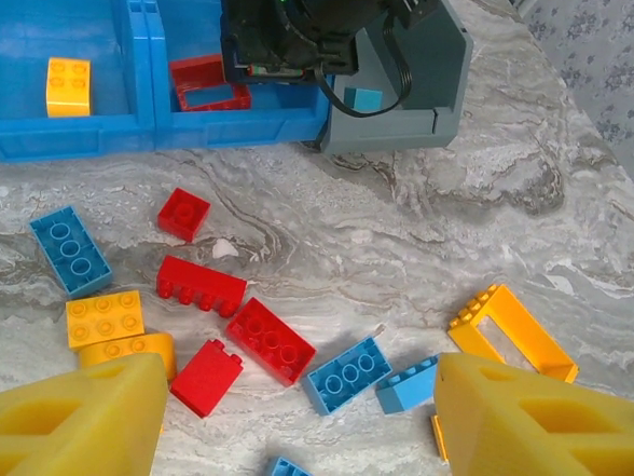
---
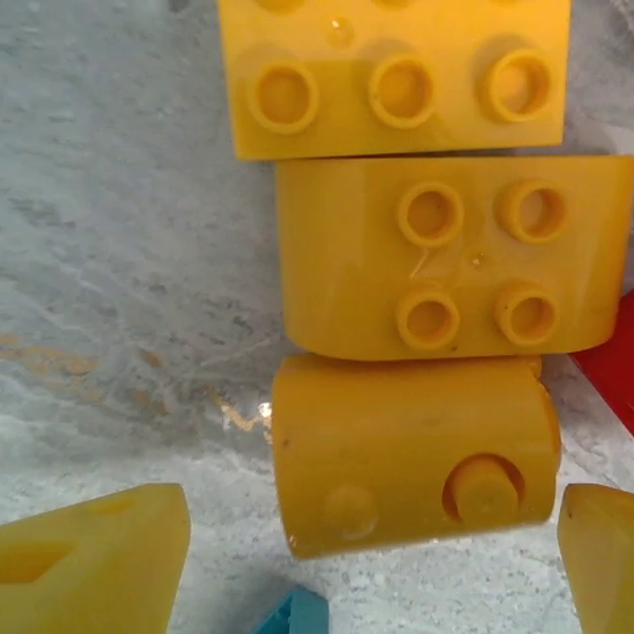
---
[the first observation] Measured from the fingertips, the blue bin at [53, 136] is 29.5 cm away.
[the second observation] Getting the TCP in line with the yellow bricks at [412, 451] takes 0.6 cm right and 1.9 cm up.
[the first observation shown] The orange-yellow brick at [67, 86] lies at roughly 34.2 cm from the camera.
